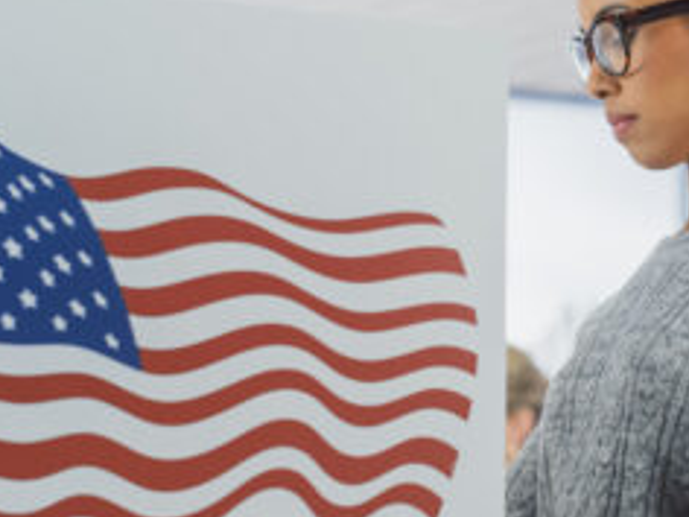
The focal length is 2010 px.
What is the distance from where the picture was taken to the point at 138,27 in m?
1.10

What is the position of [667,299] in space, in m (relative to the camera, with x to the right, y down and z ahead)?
(0.22, 0.03, 1.38)

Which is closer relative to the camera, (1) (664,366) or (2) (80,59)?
(2) (80,59)

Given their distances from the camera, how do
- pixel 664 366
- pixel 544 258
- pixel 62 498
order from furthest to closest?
pixel 544 258
pixel 664 366
pixel 62 498

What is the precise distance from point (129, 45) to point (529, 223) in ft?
27.2

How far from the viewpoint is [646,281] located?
4.75 ft

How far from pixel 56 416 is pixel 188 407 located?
0.22ft

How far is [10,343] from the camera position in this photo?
1060 millimetres

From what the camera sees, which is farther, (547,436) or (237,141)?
(547,436)

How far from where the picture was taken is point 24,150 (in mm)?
1083

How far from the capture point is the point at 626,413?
1.34 meters

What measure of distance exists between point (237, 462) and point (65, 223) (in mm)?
156

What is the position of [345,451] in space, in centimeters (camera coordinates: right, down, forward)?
(0, 10, 108)

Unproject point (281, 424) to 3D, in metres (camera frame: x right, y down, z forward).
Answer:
(-0.03, 0.09, 1.08)

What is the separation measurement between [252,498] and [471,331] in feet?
0.50

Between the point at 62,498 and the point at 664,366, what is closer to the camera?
the point at 62,498

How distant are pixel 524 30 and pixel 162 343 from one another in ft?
26.7

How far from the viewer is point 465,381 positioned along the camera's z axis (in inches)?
43.3

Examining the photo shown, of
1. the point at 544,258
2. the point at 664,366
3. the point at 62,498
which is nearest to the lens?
the point at 62,498

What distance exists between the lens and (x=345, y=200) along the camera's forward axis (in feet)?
3.62

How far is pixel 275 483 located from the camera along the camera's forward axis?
1.07m

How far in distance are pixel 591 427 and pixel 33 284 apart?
0.46 m

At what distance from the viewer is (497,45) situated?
1136mm
